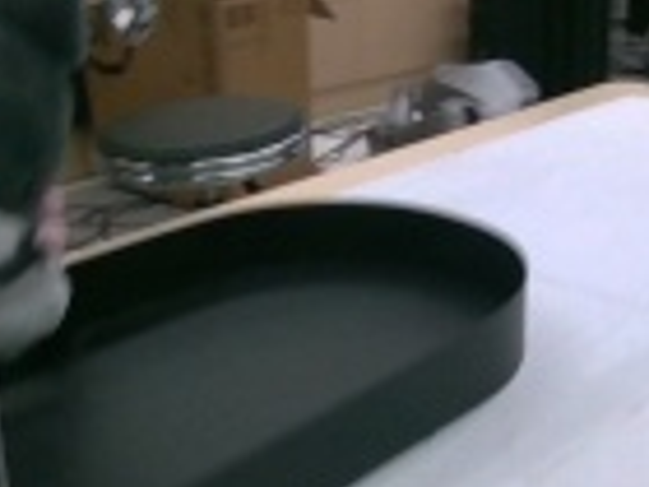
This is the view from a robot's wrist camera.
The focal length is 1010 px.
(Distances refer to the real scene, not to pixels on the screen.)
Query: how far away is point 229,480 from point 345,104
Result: 3205 mm.
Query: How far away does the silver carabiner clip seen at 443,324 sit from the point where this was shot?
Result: Silver carabiner clip not found.
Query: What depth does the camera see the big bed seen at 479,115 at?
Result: Big bed not visible.
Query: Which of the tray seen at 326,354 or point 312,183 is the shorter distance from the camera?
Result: The tray seen at 326,354.
